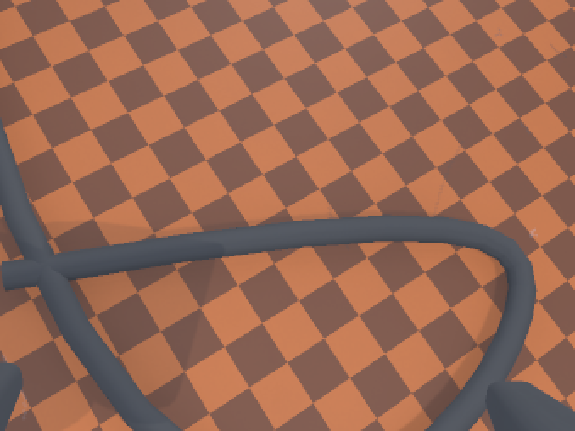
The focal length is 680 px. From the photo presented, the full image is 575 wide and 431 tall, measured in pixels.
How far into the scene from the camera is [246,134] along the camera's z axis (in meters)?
0.180

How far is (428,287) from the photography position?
0.175 meters

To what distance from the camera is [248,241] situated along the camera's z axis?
6.38 inches

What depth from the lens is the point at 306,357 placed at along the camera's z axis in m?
0.162

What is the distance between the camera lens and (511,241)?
0.580ft

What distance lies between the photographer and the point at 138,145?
172 millimetres

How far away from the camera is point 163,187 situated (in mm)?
169

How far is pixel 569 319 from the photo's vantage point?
0.589 feet

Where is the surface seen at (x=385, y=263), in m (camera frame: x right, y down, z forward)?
(0.024, 0.012, 0.175)

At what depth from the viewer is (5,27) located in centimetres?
17.6
